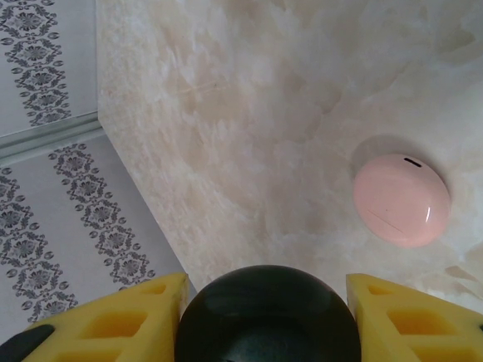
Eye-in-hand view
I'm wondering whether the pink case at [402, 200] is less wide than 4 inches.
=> yes
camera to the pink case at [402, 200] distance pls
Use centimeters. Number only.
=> 15.6
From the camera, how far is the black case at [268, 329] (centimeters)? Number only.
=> 7.2
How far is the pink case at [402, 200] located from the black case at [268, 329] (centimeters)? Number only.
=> 10.8
